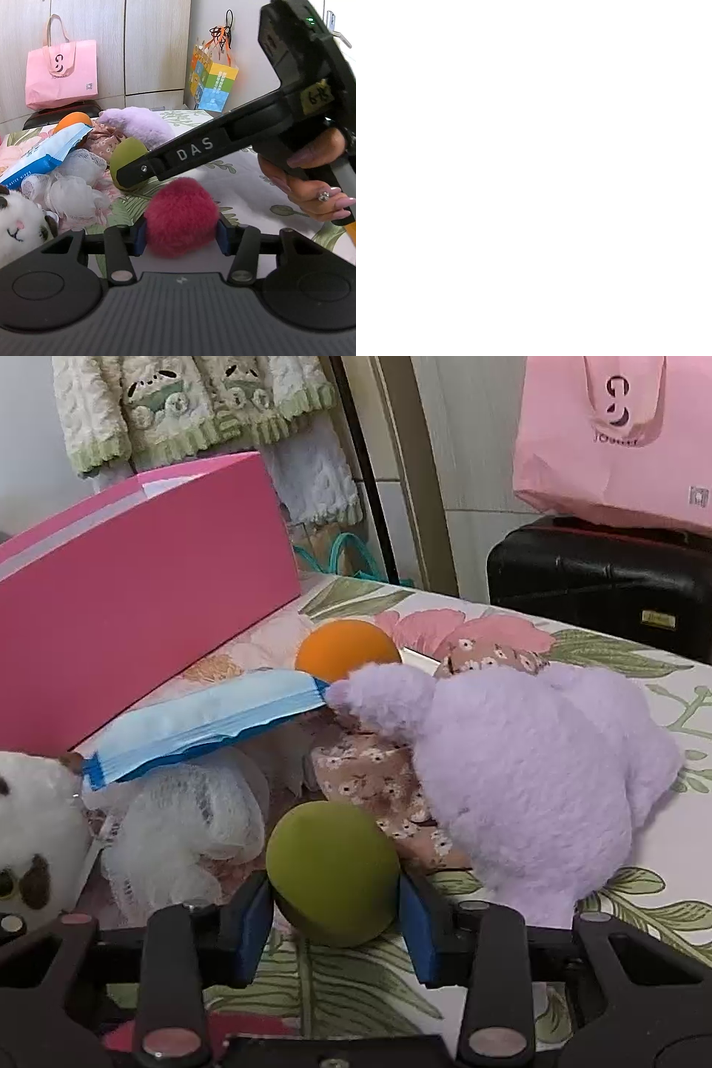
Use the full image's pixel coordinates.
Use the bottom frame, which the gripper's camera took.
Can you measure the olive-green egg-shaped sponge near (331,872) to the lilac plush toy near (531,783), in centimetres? 5.8 cm.
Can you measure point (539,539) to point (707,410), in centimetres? 32.5 cm.
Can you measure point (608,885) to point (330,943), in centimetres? 8.8 cm.
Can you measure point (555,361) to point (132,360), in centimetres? 74.6 cm.
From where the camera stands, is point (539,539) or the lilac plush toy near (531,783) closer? The lilac plush toy near (531,783).
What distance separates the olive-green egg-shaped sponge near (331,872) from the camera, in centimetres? 13.2 cm.
